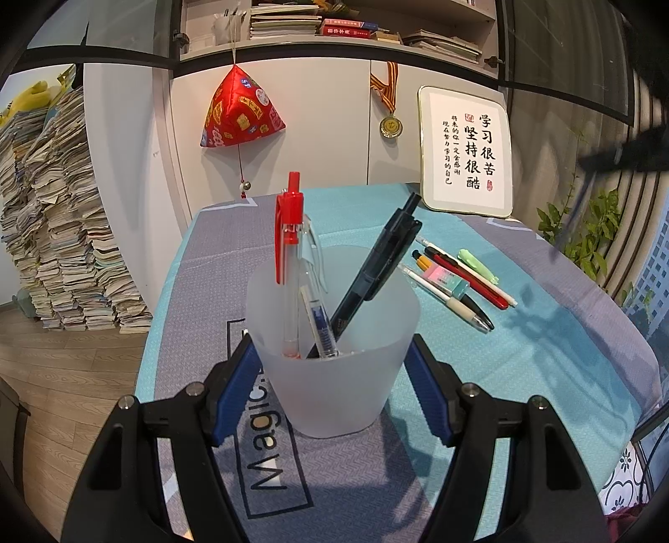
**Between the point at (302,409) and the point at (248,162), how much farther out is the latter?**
49.1 cm

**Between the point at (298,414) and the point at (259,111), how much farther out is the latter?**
33.0 cm

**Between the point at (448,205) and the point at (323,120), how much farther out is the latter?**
17.5 cm

